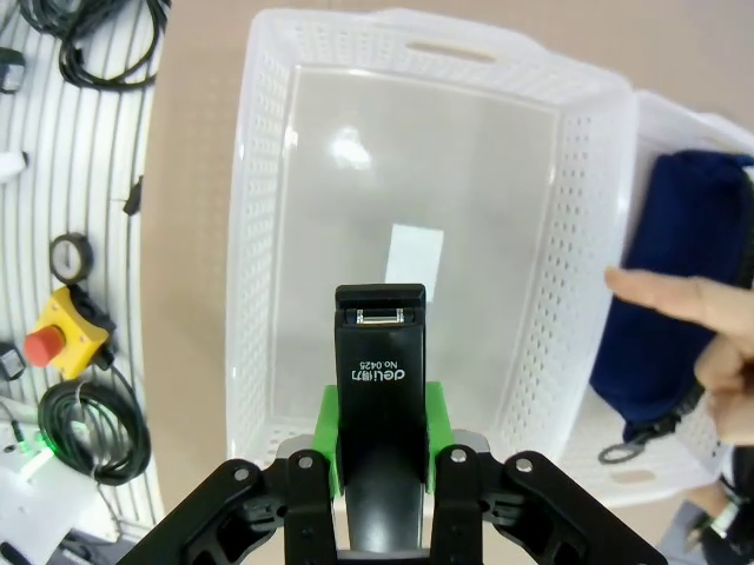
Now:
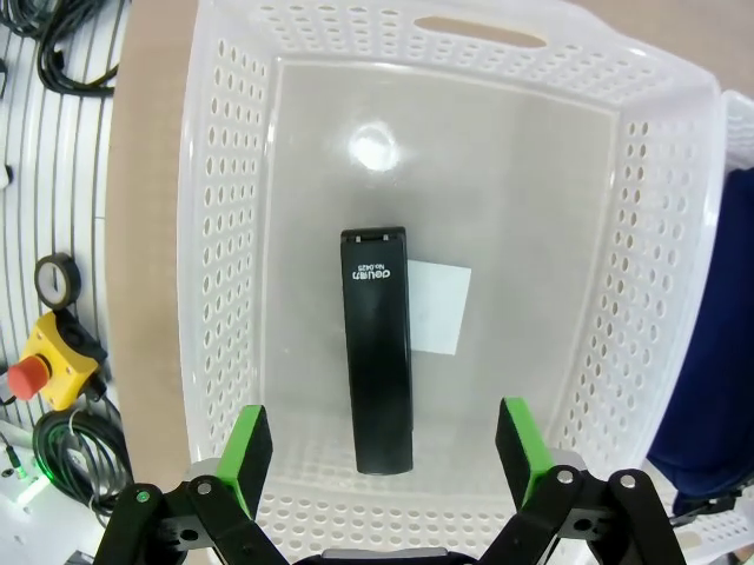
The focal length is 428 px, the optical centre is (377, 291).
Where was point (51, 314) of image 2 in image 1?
[65, 289]
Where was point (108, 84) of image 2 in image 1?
[127, 80]
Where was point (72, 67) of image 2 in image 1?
[91, 63]
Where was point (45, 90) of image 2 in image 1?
[64, 83]
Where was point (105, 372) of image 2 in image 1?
[113, 343]
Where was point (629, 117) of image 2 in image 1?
[567, 114]
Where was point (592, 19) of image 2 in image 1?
[531, 43]
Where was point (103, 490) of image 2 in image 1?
[105, 460]
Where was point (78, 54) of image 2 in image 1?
[97, 52]
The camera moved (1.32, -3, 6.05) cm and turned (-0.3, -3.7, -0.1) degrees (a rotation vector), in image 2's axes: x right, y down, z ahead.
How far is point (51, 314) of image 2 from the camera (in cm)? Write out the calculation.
Same point in image 1: (65, 289)
Lens distortion: too large to triangulate
Depth ≈ 35.3 cm
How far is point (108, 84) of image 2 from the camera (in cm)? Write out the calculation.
Same point in image 1: (127, 80)
Lens distortion: too large to triangulate
Depth ≈ 31.7 cm
